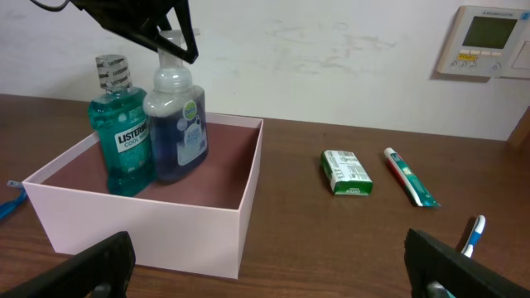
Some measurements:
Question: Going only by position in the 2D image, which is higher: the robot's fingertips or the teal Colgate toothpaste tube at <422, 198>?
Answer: The teal Colgate toothpaste tube at <422, 198>.

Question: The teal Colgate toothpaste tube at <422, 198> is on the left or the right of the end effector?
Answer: Right.

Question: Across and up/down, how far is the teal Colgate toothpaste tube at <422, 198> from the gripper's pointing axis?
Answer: Right: 23.2 cm, down: 15.7 cm.

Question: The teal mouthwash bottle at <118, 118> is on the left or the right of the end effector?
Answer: Left.

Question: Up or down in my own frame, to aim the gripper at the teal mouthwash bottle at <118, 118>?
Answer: Down.

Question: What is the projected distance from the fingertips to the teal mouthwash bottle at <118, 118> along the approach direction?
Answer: Approximately 20.9 cm.

